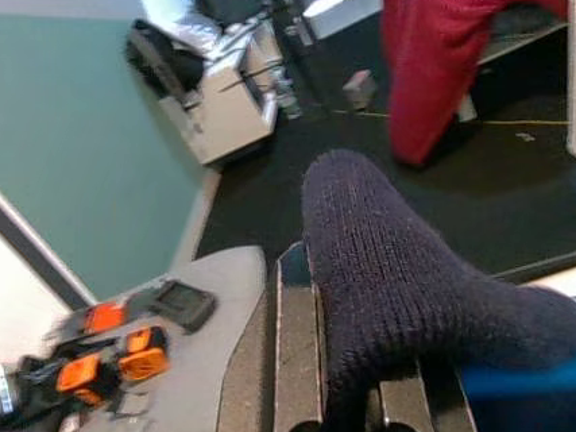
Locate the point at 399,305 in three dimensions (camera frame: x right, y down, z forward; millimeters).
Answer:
(14, 11, 68)

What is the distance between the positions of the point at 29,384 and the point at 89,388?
0.490 feet

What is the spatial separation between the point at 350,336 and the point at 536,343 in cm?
2.6

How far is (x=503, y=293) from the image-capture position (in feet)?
0.247

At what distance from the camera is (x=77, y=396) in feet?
3.281

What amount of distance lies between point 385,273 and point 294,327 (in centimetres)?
1.4

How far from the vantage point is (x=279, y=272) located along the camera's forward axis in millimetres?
82

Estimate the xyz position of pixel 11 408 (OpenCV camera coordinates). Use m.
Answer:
(-0.492, 0.341, 0.998)

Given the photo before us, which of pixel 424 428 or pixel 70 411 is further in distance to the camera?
pixel 70 411

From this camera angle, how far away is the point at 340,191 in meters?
0.092

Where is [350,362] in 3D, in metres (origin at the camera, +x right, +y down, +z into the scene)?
(0.007, 0.017, 0.066)

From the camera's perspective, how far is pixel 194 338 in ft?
3.468

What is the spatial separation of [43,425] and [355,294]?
107.2 centimetres

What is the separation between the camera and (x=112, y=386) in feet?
3.300

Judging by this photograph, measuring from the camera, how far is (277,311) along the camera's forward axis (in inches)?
2.97

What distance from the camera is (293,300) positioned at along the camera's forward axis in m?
0.076

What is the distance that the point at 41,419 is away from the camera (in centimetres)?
99.5
